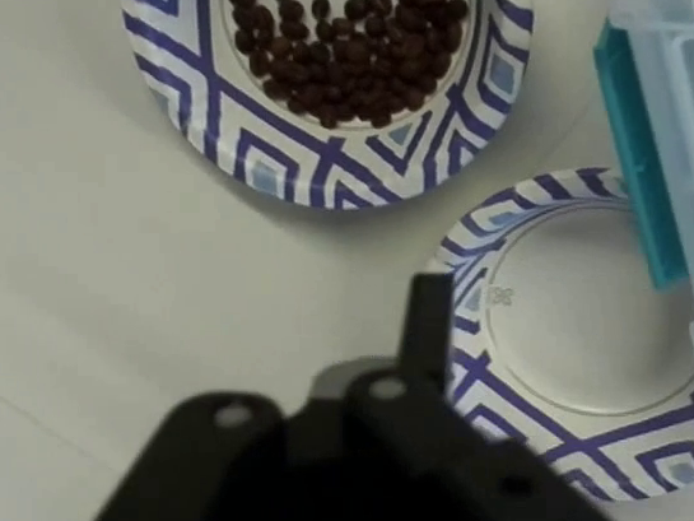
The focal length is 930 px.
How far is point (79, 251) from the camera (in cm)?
42.6
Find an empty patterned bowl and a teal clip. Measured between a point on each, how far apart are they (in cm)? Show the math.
Empty patterned bowl: pixel (592, 312), depth ≈ 40.7 cm
Teal clip: pixel (639, 154), depth ≈ 26.5 cm
Difference in the image plane ≈ 5.8 cm
Depth difference = 40.7 − 26.5 = 14.2 cm
Distance = √(difference in the image plane² + depth difference²) = √(5.8² + 14.2²) = 15.3 cm
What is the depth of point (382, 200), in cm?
36.4
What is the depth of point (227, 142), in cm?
36.9
